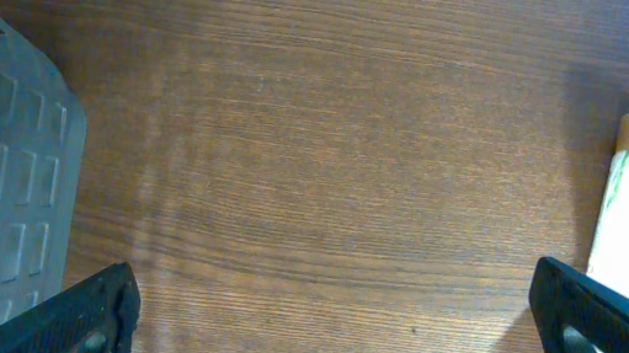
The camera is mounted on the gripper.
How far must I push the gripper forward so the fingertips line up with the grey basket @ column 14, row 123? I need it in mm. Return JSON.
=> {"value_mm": 112}
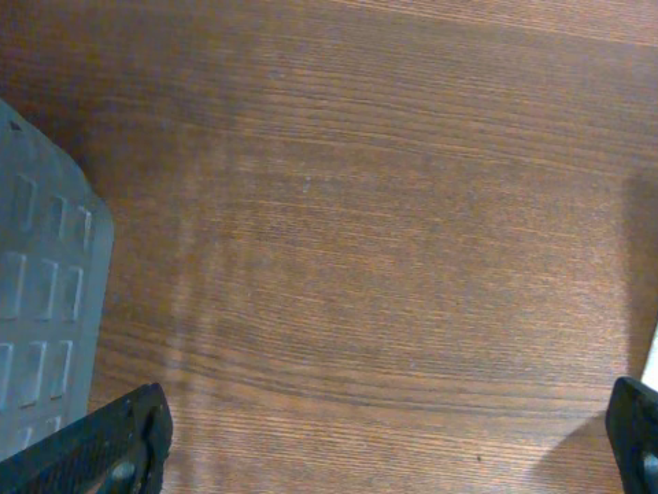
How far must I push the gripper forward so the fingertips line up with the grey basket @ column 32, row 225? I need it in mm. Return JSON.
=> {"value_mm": 113}
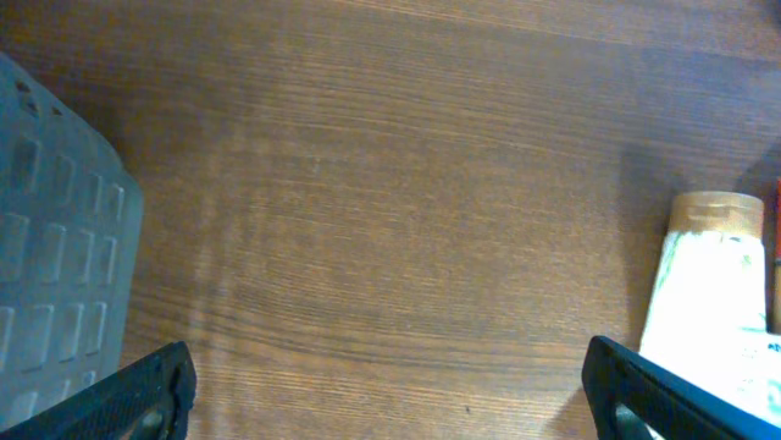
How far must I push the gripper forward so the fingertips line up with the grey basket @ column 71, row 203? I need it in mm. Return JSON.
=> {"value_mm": 112}
